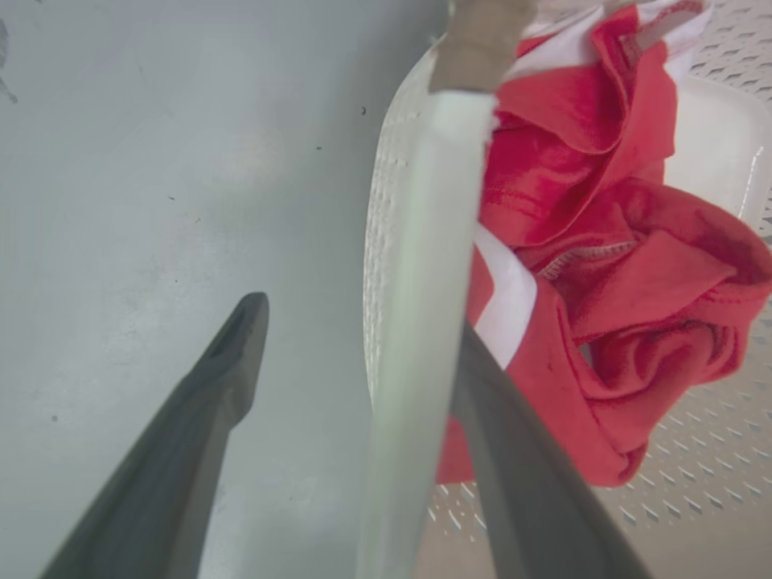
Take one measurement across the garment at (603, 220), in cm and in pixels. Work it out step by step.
Real size ≈ 16.0 cm
Endpoints: (554, 32), (656, 423)
Size in the image = sqrt((656 - 554)^2 + (423 - 32)^2) = 404 px
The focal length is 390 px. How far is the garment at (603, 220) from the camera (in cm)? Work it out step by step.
Distance = focal length * real size / size in the image = 390 * 16.0 / 404 = 15.4 cm
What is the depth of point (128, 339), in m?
0.236
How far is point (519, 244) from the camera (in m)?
0.158
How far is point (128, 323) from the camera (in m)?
0.235
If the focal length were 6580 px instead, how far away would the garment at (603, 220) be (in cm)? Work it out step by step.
Distance = focal length * real size / size in the image = 6580 * 16.0 / 404 = 260.6 cm
